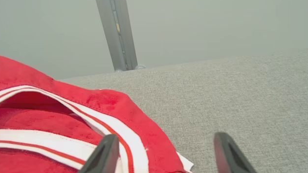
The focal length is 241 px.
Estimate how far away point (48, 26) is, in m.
0.646
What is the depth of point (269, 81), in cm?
31.9
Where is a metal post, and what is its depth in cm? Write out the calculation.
Pixel: (111, 10)
Endpoints: (98, 9), (127, 4)
Size in the image = √((127 - 98)² + (9 - 4)²) = 29 px
Real size ≈ 7.6 cm
Distance from the camera = focal length × real size / size in the image = 241 × 7.6 / 29 = 63.2 cm
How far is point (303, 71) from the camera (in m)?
0.334
